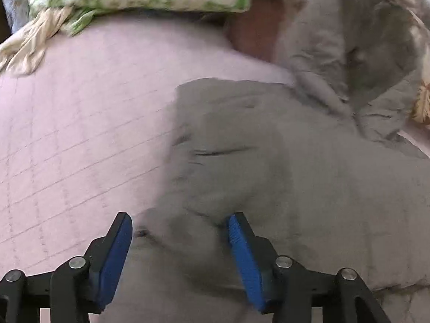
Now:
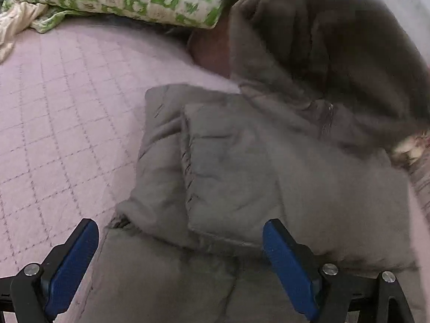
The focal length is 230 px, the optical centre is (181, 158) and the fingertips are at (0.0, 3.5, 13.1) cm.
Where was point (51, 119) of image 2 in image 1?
[83, 126]
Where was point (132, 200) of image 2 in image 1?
[156, 208]
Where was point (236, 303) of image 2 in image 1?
[251, 315]
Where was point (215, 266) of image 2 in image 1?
[231, 280]
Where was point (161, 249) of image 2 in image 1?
[180, 260]
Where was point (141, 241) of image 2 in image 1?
[161, 251]
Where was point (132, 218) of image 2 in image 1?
[151, 229]
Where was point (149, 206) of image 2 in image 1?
[168, 216]
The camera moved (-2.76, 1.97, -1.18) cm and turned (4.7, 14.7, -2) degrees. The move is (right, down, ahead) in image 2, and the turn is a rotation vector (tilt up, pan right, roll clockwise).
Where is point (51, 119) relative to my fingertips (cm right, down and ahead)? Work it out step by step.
Same point in image 1: (83, 126)
Lens distortion: too large to triangulate
Estimated depth ~ 22.8 cm
Right of the camera ~ -14.8 cm
Down from the camera ~ -4.4 cm
Offset = (right, down, depth) - fingertips = (-14.8, -4.4, 22.8) - (0.0, 3.5, 13.1) = (-14.8, -7.9, 9.7) cm
Is that point where the fingertips would close? no
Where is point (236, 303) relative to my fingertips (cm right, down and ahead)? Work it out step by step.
Same point in image 1: (251, 315)
Lens distortion: too large to triangulate
Estimated depth ~ 14.1 cm
Right of the camera ~ 4.0 cm
Down from the camera ~ 10.6 cm
Offset = (right, down, depth) - fingertips = (4.0, 10.6, 14.1) - (0.0, 3.5, 13.1) = (4.0, 7.1, 1.0) cm
Is that point where the fingertips would close? no
